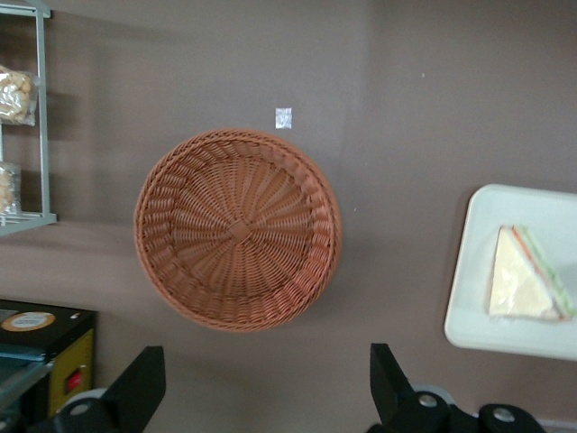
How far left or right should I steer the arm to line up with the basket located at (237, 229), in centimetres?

6.9 cm left.

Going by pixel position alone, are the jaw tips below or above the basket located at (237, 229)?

Below.

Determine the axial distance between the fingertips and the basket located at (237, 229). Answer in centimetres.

38.1 cm.

